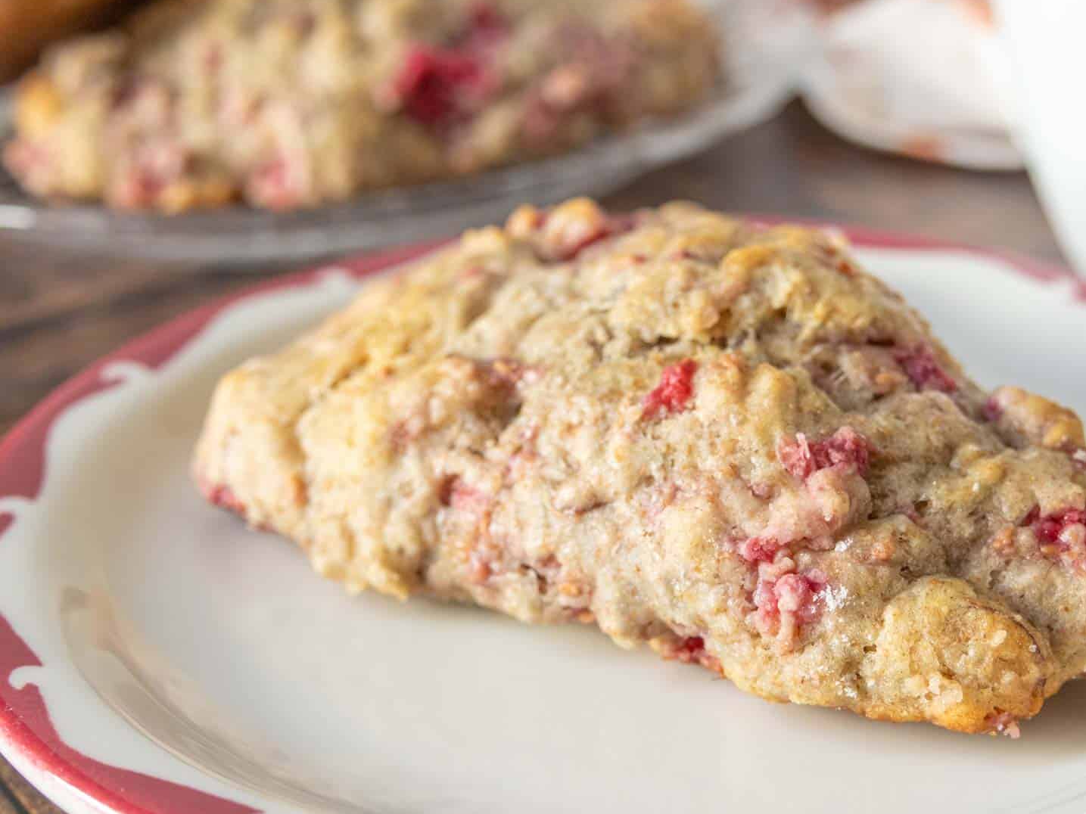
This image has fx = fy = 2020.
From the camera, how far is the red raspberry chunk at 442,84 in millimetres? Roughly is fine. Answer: approx. 346 mm
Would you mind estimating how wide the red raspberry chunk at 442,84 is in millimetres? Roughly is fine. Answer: approx. 17 mm
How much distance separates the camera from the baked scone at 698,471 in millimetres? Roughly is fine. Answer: approx. 224 mm
